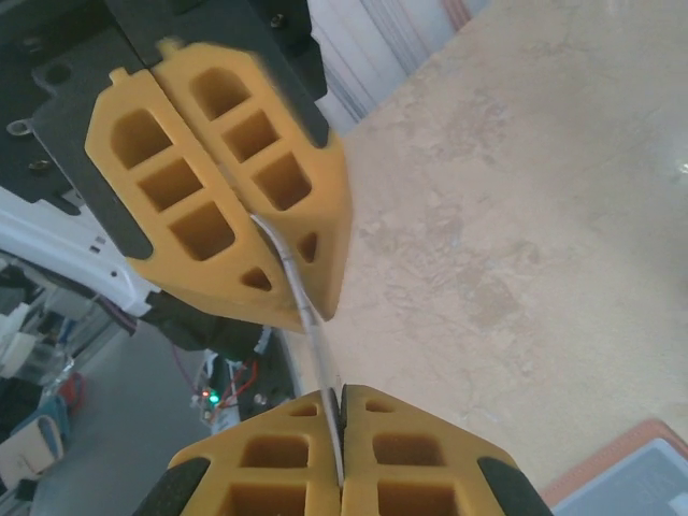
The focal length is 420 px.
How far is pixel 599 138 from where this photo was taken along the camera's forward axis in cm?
38.1

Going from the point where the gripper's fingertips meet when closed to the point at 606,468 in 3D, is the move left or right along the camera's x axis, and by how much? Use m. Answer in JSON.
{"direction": "right", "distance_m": 0.157}

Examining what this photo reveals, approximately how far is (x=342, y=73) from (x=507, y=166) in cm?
36.9

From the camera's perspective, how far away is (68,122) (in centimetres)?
8.7

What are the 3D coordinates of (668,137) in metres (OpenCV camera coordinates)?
(0.266, -0.096, 0.342)

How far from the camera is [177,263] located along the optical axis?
87 mm

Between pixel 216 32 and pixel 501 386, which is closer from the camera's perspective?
pixel 216 32

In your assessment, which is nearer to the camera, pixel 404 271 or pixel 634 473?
pixel 634 473

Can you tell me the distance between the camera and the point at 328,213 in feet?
0.30

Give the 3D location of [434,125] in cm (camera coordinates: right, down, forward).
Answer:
(12.1, -16.8, 54.6)

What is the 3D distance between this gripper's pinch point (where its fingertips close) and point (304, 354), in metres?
0.38

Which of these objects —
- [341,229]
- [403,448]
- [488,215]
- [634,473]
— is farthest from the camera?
[488,215]

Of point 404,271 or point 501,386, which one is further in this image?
point 404,271

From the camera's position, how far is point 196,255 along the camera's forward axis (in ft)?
0.30

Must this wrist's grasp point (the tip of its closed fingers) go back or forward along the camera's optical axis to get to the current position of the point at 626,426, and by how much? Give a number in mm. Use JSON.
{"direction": "forward", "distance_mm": 162}

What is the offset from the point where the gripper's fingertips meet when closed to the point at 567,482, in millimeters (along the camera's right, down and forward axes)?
(137, 105, 162)

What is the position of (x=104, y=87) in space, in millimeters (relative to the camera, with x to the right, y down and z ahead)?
(-50, -36, 90)

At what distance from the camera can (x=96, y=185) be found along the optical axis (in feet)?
0.28

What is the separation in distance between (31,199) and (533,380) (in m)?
0.31

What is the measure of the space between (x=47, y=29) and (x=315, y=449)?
10.1 cm

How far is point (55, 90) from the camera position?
0.297 feet

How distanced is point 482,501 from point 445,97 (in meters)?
0.58

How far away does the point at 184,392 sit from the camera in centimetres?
56.0

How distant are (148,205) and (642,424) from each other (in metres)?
0.30

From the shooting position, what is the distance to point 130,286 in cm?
39.0

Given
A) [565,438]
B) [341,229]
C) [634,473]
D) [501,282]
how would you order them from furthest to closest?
[501,282] > [565,438] > [634,473] > [341,229]

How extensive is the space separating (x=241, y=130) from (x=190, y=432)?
507mm
